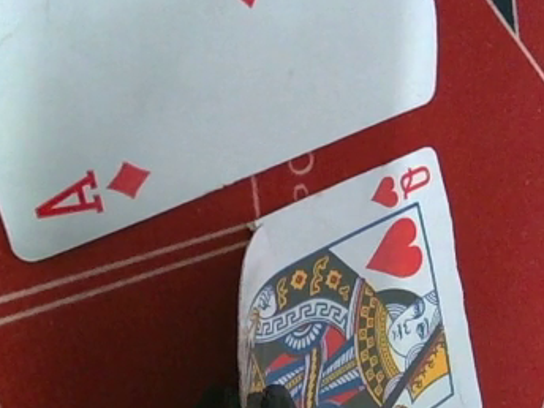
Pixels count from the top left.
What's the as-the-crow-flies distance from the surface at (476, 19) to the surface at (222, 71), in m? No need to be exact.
0.07 metres
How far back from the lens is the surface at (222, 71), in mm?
95 millimetres
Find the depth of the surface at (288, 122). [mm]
103 millimetres
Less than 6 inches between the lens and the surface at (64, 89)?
yes
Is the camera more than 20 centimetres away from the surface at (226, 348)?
no
